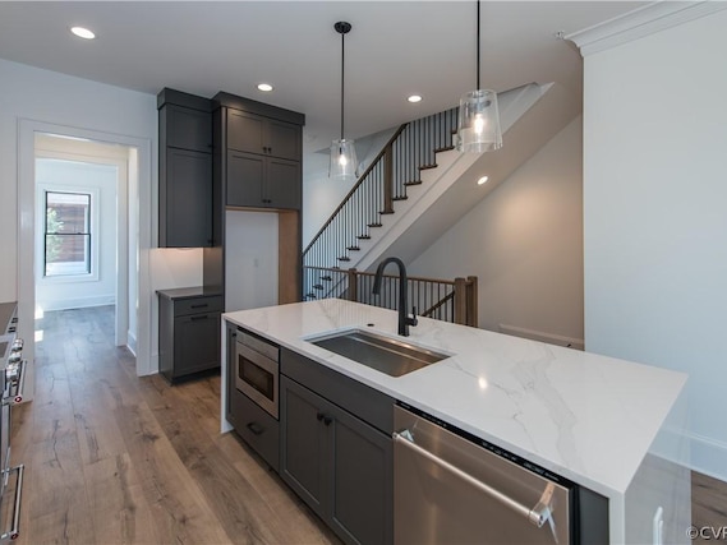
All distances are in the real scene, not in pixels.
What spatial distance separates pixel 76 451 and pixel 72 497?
0.54 m

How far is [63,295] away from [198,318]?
5.36 meters

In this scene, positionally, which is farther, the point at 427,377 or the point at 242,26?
the point at 242,26

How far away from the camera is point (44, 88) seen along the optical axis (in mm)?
3273

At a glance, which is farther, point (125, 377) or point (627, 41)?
point (125, 377)

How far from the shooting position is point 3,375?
1.46 metres

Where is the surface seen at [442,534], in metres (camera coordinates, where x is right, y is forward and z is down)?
(0.25, 1.20, 0.81)

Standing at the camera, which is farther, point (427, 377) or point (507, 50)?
point (507, 50)

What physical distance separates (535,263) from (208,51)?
440 centimetres

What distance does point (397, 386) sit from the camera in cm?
136

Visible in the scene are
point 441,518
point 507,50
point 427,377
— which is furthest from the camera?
point 507,50

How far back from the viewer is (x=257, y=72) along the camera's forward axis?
10.9 feet

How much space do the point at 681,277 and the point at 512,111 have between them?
2.35 meters

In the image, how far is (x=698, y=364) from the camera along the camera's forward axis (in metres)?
2.40

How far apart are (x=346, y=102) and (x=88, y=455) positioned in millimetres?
3775

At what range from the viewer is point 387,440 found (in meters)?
1.40

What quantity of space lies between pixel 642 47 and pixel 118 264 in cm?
577

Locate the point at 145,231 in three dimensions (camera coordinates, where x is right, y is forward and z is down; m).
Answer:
(-2.19, 3.83, -0.41)

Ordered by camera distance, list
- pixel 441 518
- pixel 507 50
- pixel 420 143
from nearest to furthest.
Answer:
pixel 441 518 < pixel 507 50 < pixel 420 143

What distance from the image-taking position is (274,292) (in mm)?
4780

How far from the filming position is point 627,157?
2.61 meters

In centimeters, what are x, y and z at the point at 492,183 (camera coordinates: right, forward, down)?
(176, 528, -122)

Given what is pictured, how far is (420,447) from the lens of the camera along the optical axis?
4.05ft
